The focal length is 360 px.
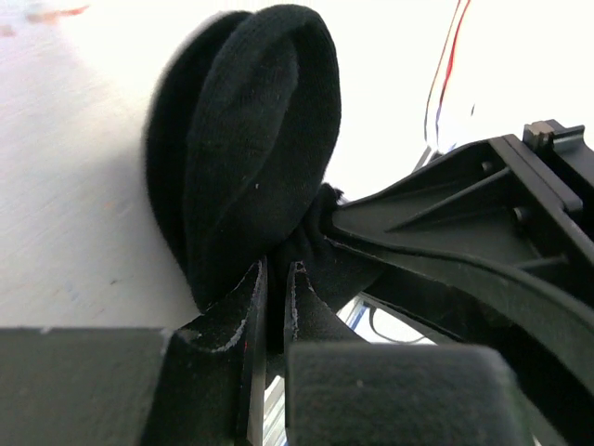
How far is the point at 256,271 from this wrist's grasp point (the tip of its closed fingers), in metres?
0.024

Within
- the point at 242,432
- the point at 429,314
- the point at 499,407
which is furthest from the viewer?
the point at 429,314

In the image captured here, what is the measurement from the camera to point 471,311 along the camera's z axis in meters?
0.146

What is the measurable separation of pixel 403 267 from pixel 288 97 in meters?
0.074

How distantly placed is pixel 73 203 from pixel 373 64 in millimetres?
173

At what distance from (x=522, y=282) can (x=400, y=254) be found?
0.043 meters

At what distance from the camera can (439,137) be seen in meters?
0.345

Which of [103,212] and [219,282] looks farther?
[219,282]

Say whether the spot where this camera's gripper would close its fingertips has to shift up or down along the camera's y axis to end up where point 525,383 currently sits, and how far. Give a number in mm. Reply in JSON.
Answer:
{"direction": "down", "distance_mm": 36}

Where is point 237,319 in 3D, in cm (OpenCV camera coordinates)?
(-1.4, 2.2, 8.5)

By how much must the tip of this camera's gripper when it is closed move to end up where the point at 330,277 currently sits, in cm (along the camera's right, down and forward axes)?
(2.1, 0.4, 0.6)

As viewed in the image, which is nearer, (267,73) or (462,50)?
(267,73)

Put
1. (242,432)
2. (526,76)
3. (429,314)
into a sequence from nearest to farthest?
(242,432) < (429,314) < (526,76)

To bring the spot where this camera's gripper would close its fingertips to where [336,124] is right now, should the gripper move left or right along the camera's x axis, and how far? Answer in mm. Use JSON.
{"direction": "right", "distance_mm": 21}

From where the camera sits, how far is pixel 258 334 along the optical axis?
7.7cm

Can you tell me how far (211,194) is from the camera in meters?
0.107

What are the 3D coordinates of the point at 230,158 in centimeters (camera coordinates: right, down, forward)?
(-1.9, -2.0, 10.7)

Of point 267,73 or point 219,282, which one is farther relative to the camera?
point 219,282

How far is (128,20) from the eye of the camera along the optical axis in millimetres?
82

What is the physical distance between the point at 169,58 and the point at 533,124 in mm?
129

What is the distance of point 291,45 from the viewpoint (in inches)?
4.21

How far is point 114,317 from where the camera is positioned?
10.4cm

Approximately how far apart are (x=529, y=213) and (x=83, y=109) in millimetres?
132

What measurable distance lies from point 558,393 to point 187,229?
0.426 feet

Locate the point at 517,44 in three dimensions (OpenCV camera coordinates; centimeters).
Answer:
(28.7, -23.5, 46.5)

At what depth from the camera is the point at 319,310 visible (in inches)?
3.62

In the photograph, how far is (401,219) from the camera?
0.149m
